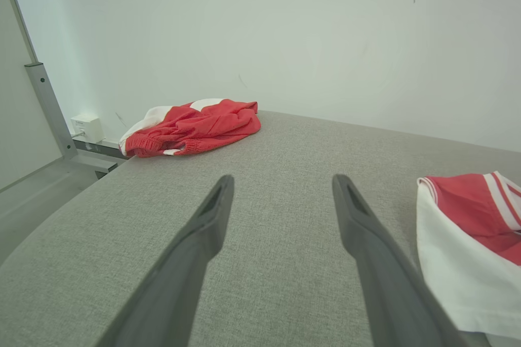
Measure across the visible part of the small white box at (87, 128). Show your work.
True size ≈ 10.0 cm
Edges: (83, 114), (91, 142)
Size in the image = sqrt((91 - 83)^2 + (142 - 114)^2) = 29 px
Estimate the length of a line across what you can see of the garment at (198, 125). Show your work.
True size ≈ 20.2 cm
Edges: (121, 138), (256, 117)
Size in the image = sqrt((256 - 121)^2 + (138 - 117)^2) = 137 px
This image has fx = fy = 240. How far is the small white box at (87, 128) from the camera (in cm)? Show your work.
Distance = focal length * true size / size in the image = 240 * 10.0 / 29 = 82.8 cm
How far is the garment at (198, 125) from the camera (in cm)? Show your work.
Distance = focal length * true size / size in the image = 240 * 20.2 / 137 = 35.4 cm
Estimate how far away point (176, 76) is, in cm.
70.8
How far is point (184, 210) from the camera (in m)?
0.258
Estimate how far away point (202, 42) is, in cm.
64.7
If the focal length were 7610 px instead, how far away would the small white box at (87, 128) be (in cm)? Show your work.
Distance = focal length * true size / size in the image = 7610 * 10.0 / 29 = 2624.1 cm
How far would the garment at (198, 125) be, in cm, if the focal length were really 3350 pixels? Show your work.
Distance = focal length * true size / size in the image = 3350 * 20.2 / 137 = 493.9 cm
